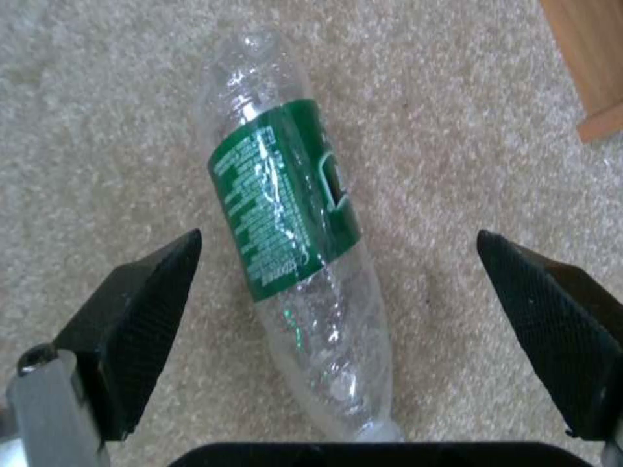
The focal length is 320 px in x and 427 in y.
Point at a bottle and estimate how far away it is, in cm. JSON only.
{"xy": [312, 281], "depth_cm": 13.1}
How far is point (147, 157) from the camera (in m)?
0.173
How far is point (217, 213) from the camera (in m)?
0.179
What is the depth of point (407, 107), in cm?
20.6
